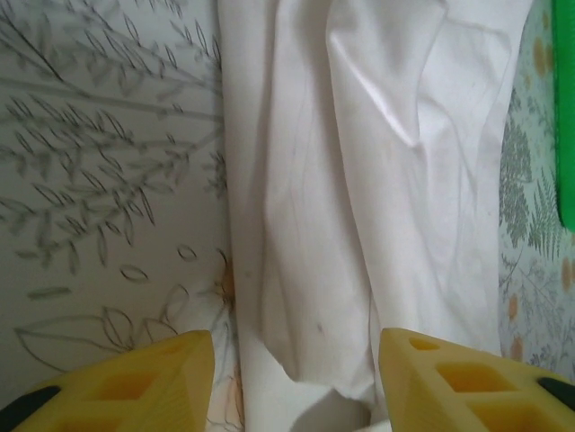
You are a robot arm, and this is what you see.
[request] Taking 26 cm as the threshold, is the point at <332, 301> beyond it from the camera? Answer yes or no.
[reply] No.
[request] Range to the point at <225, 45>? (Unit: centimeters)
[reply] Roughly 11.3 cm from the viewpoint.
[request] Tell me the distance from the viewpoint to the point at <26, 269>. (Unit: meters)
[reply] Looks like 0.078 m.
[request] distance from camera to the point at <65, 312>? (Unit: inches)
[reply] 3.2 in from the camera.
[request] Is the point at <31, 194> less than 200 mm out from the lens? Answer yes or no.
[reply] Yes.
